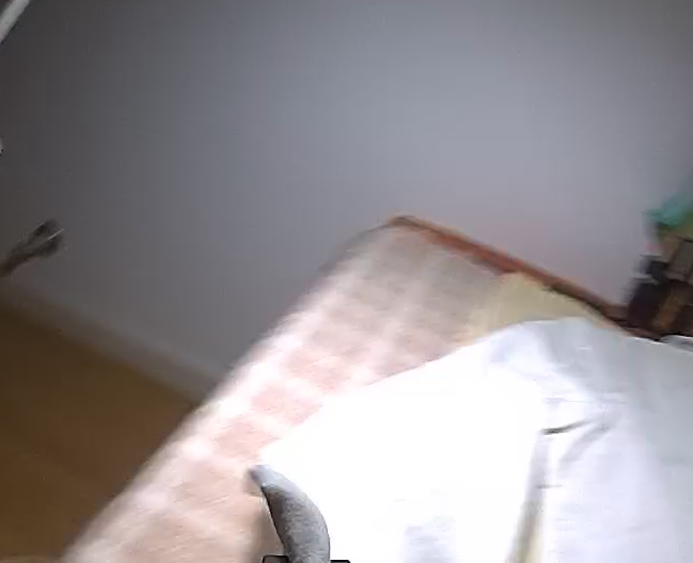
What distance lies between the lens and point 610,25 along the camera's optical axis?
0.591 metres

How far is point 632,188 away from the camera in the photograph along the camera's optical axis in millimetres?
638

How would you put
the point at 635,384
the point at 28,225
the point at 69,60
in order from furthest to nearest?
the point at 28,225 > the point at 69,60 > the point at 635,384

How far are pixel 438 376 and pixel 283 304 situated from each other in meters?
0.438

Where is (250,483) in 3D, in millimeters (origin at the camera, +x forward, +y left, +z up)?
(285, 43, -91)

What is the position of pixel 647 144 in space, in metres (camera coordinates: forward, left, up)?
(0.619, -0.308, 0.150)

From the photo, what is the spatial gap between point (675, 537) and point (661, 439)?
12.2 cm

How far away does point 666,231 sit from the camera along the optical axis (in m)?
0.582

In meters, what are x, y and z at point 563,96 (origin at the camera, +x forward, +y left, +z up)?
(0.631, -0.221, 0.195)

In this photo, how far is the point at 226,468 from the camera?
28.8cm

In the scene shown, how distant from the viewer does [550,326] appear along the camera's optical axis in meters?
0.538

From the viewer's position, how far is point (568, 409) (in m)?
0.387

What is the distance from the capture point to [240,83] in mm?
724

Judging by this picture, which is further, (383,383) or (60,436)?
(60,436)

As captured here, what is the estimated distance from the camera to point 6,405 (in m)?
0.754

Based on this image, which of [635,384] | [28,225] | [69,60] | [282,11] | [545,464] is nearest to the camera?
[545,464]

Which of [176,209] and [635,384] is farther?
[176,209]

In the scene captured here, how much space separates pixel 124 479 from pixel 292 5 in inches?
22.77

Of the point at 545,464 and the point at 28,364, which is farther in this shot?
the point at 28,364

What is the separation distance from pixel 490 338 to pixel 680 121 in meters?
0.347

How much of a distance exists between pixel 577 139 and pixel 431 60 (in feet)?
0.550

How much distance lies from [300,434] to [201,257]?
53.4cm

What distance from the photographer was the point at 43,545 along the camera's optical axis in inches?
23.80
